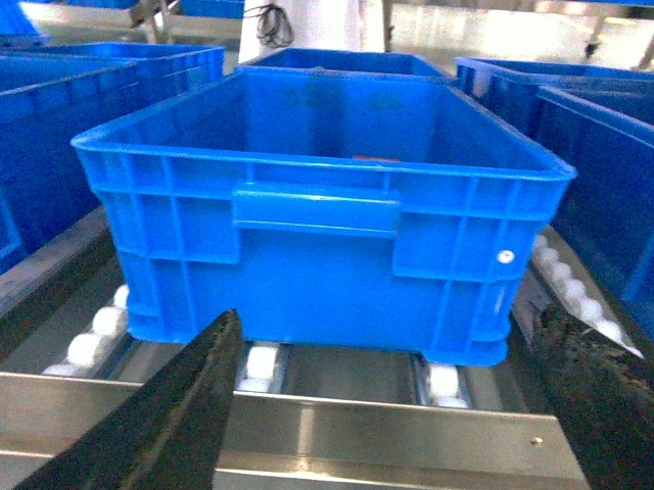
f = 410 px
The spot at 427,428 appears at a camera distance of 0.280 m.
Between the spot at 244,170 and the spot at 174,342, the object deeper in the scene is the spot at 174,342.
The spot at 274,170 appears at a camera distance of 0.248 m.
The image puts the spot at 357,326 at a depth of 0.301 m.
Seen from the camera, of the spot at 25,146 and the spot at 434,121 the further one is the spot at 434,121.
